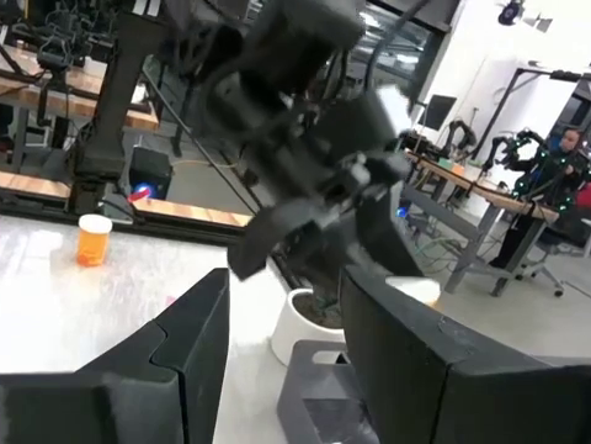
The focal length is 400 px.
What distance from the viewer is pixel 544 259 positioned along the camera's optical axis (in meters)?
4.45

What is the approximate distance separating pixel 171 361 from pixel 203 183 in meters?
3.49

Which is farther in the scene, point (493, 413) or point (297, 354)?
point (297, 354)

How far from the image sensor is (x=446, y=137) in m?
4.30

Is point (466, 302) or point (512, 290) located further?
point (512, 290)

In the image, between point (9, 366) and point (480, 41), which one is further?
point (480, 41)

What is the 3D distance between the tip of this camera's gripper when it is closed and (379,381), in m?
0.03

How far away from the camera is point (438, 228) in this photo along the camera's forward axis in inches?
158.00

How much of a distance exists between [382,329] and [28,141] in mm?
2778

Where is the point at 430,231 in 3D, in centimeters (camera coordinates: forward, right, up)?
(398.5, 127.1, -8.7)

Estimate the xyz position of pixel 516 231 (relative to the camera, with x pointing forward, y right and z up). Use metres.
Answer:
(3.709, 1.916, -0.079)

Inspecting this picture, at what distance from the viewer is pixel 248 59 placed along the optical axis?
0.874ft

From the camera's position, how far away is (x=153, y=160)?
6.999 feet

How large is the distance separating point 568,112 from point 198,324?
522.1 centimetres

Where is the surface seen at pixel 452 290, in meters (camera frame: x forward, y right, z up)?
(3.404, 1.261, -0.553)

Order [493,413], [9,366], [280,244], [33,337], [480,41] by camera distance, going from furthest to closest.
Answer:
[480,41]
[33,337]
[9,366]
[280,244]
[493,413]

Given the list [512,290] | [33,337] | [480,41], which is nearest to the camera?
[33,337]

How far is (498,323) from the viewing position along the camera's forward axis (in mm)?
3136

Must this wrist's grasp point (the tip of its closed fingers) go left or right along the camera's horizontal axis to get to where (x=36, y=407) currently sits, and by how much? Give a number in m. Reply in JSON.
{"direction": "left", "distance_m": 0.023}

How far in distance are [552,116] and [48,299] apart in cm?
488.1

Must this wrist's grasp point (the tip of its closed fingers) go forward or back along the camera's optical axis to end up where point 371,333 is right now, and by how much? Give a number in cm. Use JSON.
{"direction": "back", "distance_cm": 2.2}

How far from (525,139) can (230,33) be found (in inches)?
146.92

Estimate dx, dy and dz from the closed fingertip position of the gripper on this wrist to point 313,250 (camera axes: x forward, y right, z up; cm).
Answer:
(13.4, 1.1, 0.1)

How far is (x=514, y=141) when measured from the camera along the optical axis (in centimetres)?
347.6

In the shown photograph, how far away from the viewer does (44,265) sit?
0.53m

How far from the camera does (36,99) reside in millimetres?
1377

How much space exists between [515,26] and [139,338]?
6.36 m
